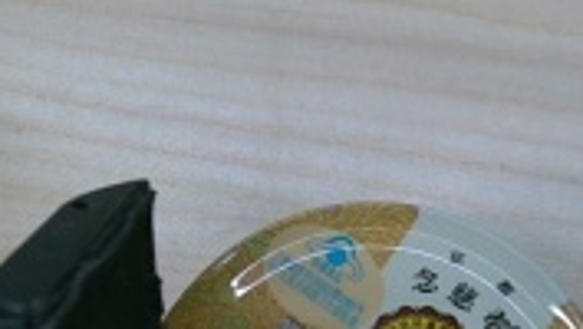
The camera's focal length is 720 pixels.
Ranking the surface at column 528, row 231 and the surface at column 120, row 238 by depth, the farther comes out as the surface at column 528, row 231.
The scene depth at the surface at column 120, row 208 is 86 millimetres.
The surface at column 83, row 189 sits 142 millimetres from the camera.
The surface at column 307, row 182 lies at roughly 137 millimetres from the camera.
The image puts the surface at column 354, row 21 at a depth of 151 millimetres.
